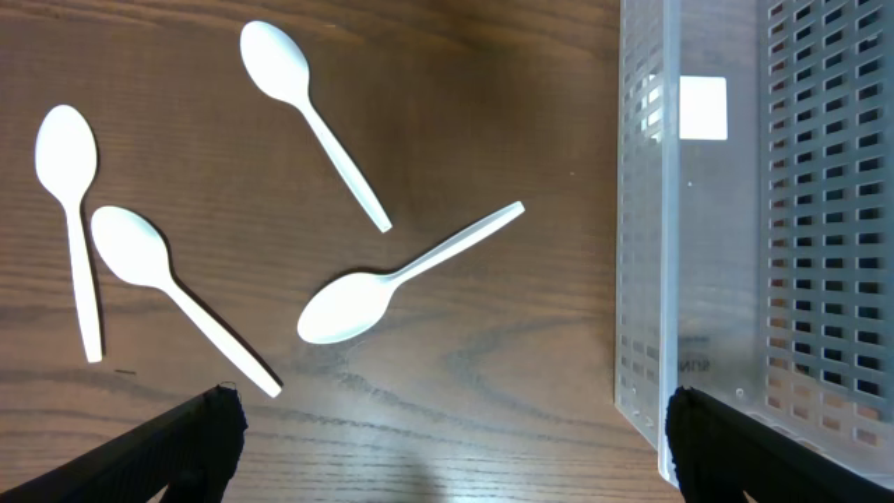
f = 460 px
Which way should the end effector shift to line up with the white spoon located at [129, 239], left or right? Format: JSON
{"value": "left"}
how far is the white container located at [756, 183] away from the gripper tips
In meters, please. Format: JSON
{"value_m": 0.326}
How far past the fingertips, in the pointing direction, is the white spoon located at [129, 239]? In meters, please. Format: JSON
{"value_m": 0.197}
